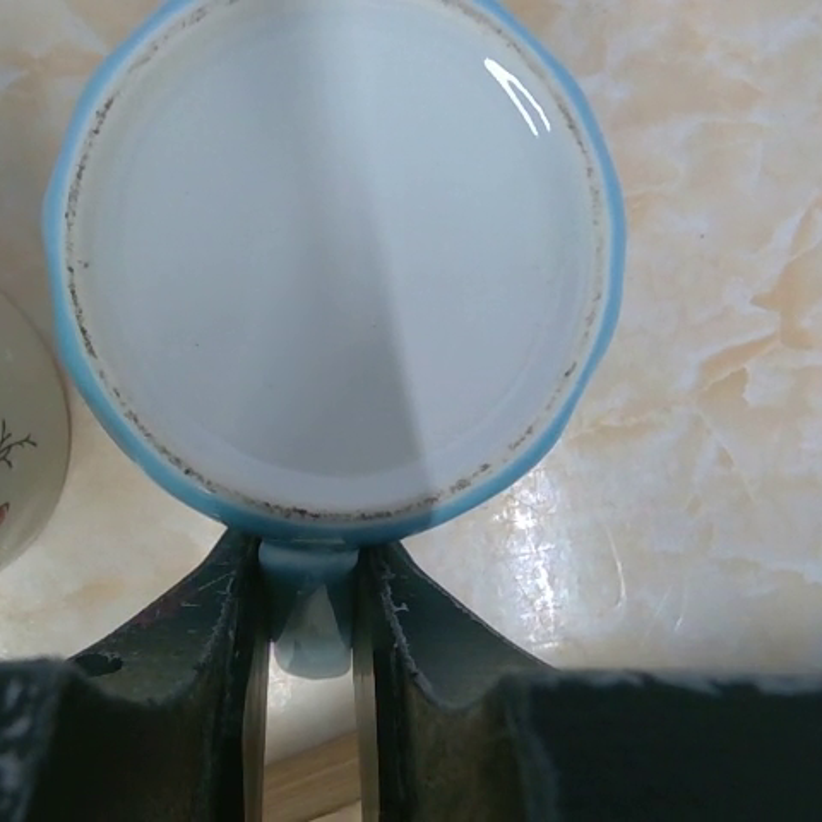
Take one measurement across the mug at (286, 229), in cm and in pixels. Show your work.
True size ≈ 7.7 cm
Edge pixels: (111, 54), (526, 470)
Size in pixels = √((526 - 111)² + (470 - 54)²) = 588 px
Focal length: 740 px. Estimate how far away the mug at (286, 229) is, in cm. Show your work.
Distance from the camera = focal length × true size / size in pixels = 740 × 7.7 / 588 = 9.7 cm
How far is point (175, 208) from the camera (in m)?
0.095
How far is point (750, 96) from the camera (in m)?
0.180
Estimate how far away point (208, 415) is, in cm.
9.8
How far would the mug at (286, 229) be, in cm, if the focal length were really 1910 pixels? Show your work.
Distance from the camera = focal length × true size / size in pixels = 1910 × 7.7 / 588 = 25.0 cm
